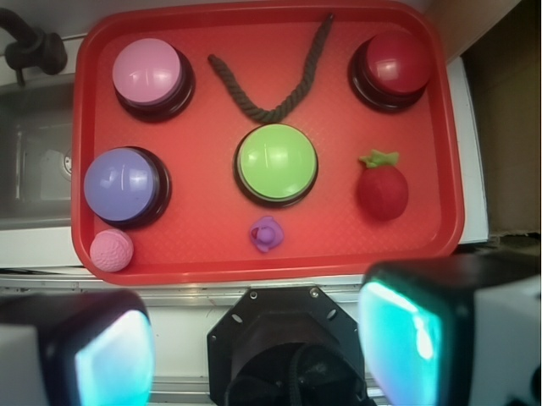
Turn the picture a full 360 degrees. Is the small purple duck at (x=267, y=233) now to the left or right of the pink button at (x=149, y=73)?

right

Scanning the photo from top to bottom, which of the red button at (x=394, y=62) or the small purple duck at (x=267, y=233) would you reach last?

the small purple duck

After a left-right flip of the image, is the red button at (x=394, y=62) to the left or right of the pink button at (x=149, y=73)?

left

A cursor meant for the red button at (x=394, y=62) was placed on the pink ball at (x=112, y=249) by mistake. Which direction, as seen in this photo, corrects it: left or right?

right

